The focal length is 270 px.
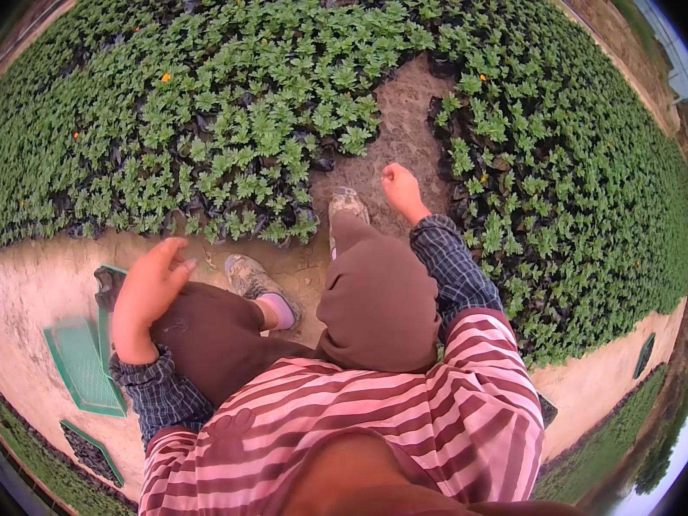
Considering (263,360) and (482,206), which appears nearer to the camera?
(263,360)

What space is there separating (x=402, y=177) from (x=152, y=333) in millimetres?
516

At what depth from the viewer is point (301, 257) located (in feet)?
2.30

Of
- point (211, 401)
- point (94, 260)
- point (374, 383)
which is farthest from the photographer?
point (94, 260)

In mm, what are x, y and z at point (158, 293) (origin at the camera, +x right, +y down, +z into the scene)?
(-220, 43, 258)

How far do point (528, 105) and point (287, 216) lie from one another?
0.97 meters

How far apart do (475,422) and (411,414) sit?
6.6 cm

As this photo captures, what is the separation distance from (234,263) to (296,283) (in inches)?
6.85

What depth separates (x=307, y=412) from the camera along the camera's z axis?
0.764 ft

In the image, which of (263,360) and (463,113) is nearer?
(263,360)

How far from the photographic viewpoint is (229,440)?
0.20m

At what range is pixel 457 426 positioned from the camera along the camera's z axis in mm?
182

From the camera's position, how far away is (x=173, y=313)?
0.30 meters

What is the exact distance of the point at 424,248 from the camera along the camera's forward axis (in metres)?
0.45

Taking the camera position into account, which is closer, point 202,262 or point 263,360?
point 263,360

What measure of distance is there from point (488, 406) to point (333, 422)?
0.475ft

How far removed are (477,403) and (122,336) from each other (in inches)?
14.63

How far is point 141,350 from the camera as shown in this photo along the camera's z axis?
0.23m

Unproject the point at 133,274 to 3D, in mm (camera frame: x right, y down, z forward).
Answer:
(-252, 19, 245)

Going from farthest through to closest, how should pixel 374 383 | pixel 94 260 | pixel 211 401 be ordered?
pixel 94 260 → pixel 211 401 → pixel 374 383

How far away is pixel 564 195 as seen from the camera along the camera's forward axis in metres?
0.69

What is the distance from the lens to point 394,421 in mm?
215

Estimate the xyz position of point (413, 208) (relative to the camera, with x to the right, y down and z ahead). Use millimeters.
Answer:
(134, -95, 490)
